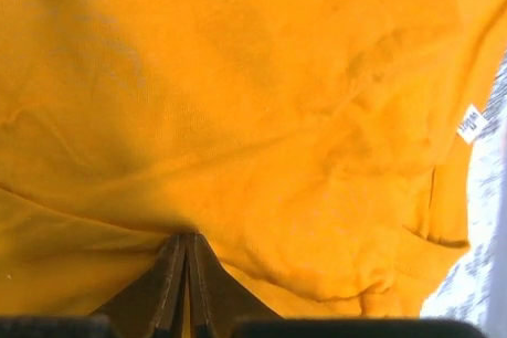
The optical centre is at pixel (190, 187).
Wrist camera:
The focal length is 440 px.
[request] Find the displacement vector from the gripper fingertips to the small white label, in inches, with components along the camera axes, x right, y down, z forward.
[reply] (5.4, -1.9, 2.2)
